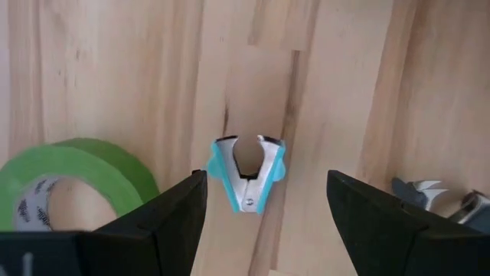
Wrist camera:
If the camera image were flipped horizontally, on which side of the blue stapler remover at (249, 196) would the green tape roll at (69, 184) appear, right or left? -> right
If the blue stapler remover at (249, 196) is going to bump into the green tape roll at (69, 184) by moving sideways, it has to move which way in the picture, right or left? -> left
